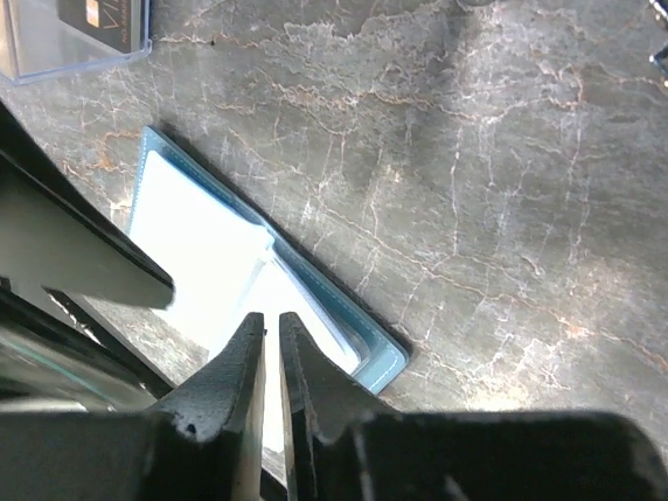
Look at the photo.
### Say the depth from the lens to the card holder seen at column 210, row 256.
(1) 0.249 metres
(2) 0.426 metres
1

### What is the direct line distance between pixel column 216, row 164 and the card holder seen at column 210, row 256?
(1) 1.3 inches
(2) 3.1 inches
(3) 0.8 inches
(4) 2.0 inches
4

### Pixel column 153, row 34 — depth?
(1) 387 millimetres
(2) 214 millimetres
2

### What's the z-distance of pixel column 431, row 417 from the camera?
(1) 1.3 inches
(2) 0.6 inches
1

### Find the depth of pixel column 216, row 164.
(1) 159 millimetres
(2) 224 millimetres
2

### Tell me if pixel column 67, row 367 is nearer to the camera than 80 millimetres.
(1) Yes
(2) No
2

